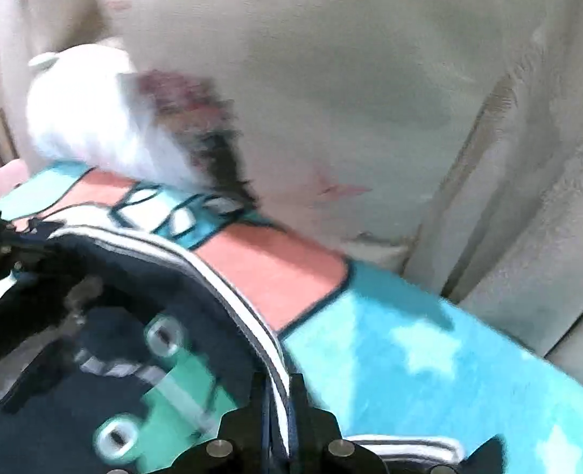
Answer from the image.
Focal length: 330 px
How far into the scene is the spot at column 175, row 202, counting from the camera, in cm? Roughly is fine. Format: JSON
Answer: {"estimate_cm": 36}
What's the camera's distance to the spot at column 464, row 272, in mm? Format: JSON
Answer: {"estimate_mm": 255}
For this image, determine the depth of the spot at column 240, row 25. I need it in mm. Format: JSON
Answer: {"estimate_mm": 143}
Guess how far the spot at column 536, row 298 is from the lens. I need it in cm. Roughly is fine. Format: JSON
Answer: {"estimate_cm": 20}
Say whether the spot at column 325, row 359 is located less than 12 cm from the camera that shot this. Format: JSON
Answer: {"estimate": false}
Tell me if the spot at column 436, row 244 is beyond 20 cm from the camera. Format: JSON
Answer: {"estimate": true}
